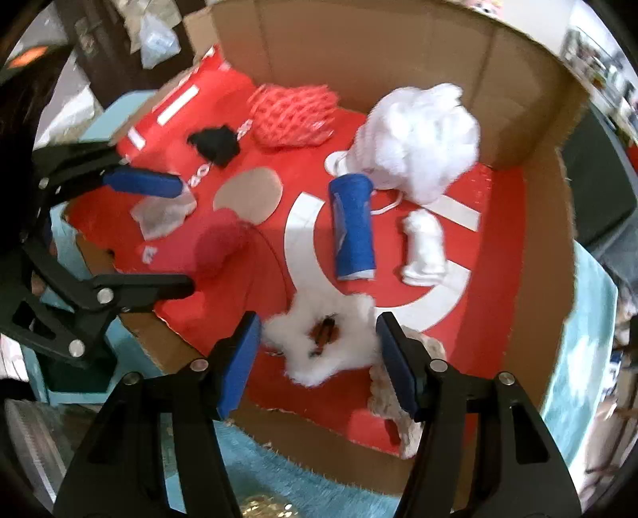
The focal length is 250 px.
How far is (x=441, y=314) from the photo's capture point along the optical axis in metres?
0.142

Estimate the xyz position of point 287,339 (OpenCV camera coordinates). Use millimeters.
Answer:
(-14, 39, 109)

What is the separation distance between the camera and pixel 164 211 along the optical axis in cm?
17.5

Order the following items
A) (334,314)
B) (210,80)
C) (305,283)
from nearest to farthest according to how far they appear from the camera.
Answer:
(334,314), (305,283), (210,80)

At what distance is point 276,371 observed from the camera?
13.3 cm

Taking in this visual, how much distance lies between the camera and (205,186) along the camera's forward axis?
19.6 centimetres

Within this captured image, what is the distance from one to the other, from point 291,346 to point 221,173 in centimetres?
16.5

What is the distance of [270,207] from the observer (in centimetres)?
16.9

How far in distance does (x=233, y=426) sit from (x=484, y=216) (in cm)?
22.5

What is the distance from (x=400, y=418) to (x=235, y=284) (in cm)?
13.1

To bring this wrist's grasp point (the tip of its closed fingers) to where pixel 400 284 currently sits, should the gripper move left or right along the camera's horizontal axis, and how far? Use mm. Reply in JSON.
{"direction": "right", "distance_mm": 53}

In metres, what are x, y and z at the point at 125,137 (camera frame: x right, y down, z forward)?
(-0.191, -0.117, 0.169)

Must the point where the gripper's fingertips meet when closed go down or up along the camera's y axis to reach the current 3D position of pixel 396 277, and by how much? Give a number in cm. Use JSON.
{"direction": "up", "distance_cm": 2.1}

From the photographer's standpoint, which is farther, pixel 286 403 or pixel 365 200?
pixel 365 200

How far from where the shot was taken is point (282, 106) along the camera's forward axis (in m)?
0.159

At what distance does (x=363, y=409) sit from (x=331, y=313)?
0.210ft

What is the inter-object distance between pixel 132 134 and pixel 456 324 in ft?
1.073

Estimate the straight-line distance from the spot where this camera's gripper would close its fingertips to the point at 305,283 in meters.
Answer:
0.033

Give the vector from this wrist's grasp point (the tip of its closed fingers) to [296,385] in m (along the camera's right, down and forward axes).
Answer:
(-0.013, 0.041, 0.001)

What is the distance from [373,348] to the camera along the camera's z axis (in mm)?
101

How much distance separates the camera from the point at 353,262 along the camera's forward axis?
0.145 meters

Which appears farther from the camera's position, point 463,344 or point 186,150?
point 186,150

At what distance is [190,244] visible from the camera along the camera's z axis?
137mm

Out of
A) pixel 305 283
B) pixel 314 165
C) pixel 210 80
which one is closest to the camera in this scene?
pixel 305 283

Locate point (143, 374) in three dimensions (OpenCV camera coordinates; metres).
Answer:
(-0.134, 0.094, 0.139)

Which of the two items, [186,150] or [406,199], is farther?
[186,150]
